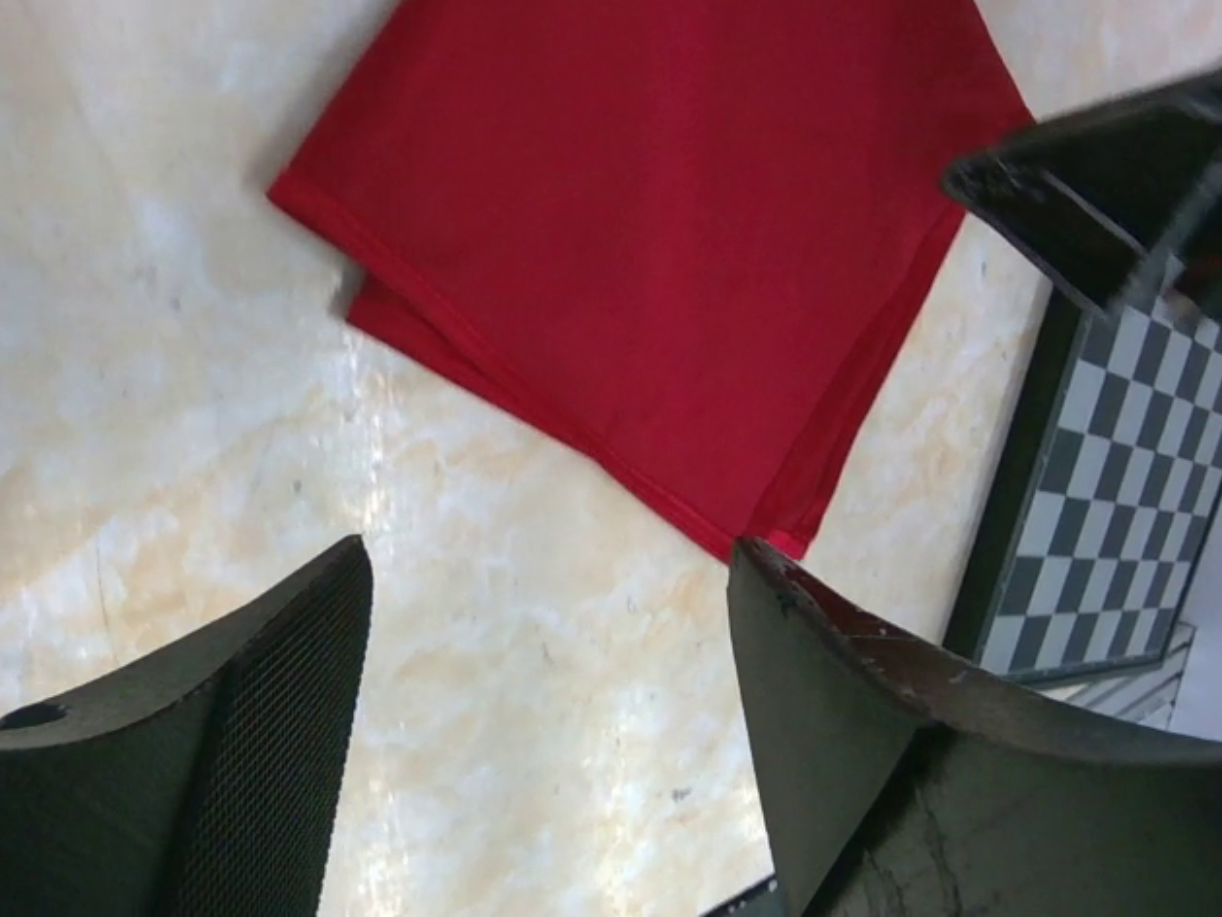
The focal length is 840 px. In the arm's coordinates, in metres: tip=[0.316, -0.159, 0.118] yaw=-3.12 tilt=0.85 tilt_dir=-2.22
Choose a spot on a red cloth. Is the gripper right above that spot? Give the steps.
Red cloth: at (618, 168)
Going straight down, the gripper lands at: (334, 446)
Offset right in the image ≈ 0.094 m
Offset up in the image ≈ 0.077 m
Image right, in the arm's axes = (cos(yaw), sin(yaw)) = (cos(-3.12), sin(-3.12)) = (-1.000, -0.022)
Image up, in the arm's axes = (-sin(yaw), cos(yaw)) = (0.022, -1.000)
Move = offset right × image right + offset up × image up = 0.094 × (-1.000, -0.022) + 0.077 × (0.022, -1.000) = (-0.092, -0.079) m
New position = tip + move = (0.316, -0.159) + (-0.092, -0.079) = (0.224, -0.238) m
Length of the move = √((-0.092)² + (-0.079)²) = 0.121 m
Lined up (within 0.02 m)? 0.121 ≥ 0.02, so no
